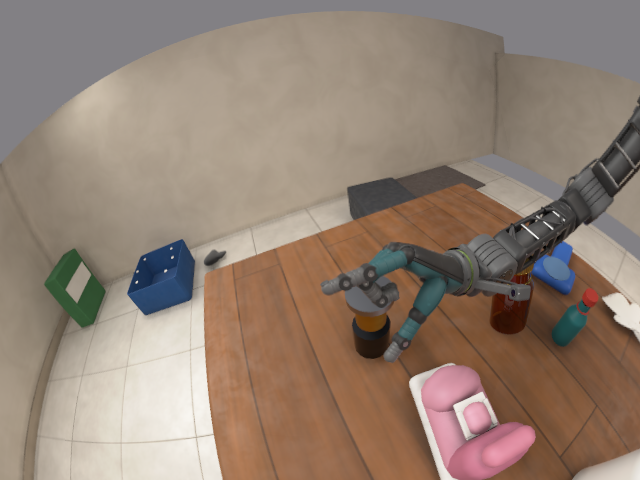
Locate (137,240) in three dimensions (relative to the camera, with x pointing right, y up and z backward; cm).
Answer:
(-184.6, -0.5, -206.7)

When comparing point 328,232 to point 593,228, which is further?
point 593,228

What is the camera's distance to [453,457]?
19.1cm

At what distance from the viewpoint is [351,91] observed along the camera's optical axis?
6.778 feet

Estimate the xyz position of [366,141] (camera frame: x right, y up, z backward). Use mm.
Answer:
(476, 1008, -2397)

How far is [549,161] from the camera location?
2190 millimetres

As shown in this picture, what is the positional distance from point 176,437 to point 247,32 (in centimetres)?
283.0

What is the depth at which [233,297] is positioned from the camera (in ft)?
2.044

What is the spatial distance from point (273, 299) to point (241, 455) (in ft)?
1.216

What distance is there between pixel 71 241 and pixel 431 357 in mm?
3163

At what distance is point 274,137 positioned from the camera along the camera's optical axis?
2.083 meters

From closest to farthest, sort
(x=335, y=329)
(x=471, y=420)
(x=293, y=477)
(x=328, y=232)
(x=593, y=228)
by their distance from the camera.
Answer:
(x=471, y=420), (x=293, y=477), (x=335, y=329), (x=328, y=232), (x=593, y=228)

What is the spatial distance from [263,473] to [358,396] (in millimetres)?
217

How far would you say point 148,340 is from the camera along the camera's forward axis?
1455 mm

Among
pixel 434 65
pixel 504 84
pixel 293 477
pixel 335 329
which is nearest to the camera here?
pixel 293 477

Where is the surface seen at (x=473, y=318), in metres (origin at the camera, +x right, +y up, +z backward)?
(0.324, -0.166, -0.442)

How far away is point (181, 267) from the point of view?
176.5 cm

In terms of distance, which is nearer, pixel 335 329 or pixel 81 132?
pixel 335 329

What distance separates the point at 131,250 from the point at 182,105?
1.536m

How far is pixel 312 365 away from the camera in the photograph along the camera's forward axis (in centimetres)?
44.0

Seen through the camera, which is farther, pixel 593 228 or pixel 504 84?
pixel 504 84

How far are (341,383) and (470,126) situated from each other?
354.6 centimetres

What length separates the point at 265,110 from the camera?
1.925 m
